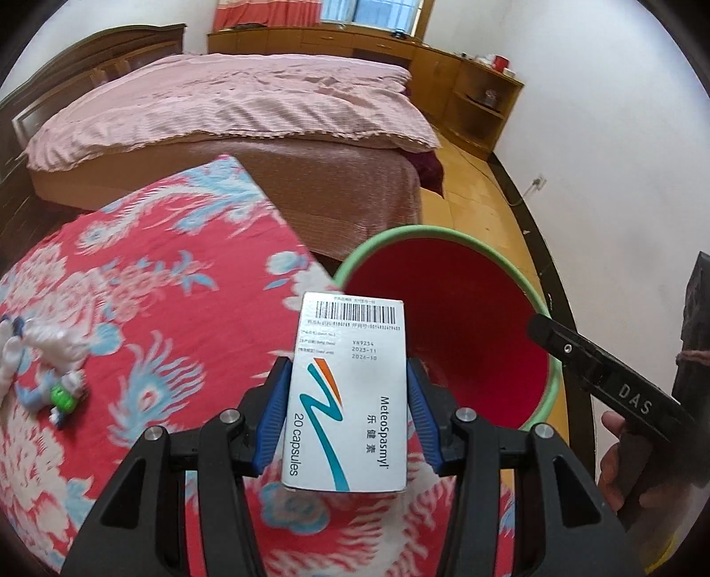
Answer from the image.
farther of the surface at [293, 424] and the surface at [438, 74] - The surface at [438, 74]
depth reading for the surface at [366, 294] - 11.8 inches
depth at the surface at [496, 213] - 55.6 inches
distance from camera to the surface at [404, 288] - 13.3 inches
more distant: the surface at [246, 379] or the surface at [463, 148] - The surface at [463, 148]
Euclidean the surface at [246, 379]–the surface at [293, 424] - 2.7 inches
